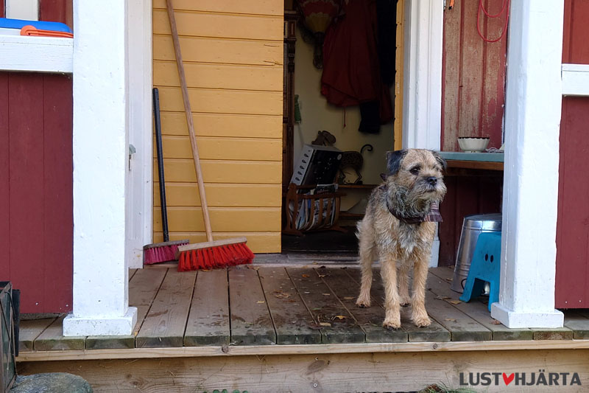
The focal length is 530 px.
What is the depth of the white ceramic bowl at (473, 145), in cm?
407.8
